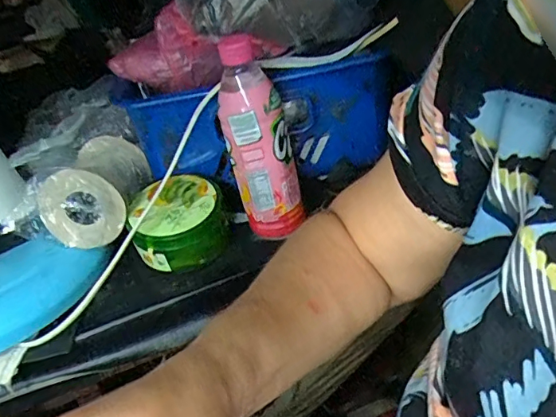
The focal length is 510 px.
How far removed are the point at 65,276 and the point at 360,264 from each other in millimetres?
313

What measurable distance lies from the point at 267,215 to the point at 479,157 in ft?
1.014

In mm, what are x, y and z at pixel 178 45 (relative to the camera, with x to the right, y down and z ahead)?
(-108, -175, 547)

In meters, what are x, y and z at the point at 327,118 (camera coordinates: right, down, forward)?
(0.055, -0.099, 0.557)

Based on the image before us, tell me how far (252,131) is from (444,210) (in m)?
0.236

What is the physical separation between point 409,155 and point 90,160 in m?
0.403

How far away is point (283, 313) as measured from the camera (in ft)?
0.942

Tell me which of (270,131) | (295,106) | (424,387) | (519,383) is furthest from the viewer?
(295,106)

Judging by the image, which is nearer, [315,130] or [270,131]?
[270,131]

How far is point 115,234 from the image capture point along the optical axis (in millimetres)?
530

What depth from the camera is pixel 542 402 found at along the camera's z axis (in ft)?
0.661

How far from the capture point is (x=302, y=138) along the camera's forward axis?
0.567 m

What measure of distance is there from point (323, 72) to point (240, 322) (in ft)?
1.112

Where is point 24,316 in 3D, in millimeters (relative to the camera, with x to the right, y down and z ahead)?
(-239, 102, 479)

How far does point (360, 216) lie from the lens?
1.143 ft

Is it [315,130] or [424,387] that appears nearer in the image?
[424,387]

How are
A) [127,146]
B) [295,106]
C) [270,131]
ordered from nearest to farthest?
[270,131], [295,106], [127,146]

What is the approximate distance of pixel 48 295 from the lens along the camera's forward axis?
0.494 metres

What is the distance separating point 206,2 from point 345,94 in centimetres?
17.1

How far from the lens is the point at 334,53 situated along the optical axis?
54.1 centimetres

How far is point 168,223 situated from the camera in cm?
51.7

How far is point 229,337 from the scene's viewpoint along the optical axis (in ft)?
0.813

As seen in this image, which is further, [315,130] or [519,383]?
[315,130]
